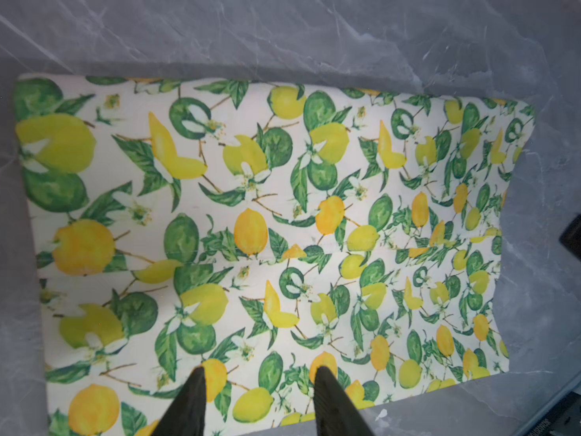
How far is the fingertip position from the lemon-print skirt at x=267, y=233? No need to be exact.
8 centimeters.
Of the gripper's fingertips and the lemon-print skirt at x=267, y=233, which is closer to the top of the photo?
The lemon-print skirt at x=267, y=233.
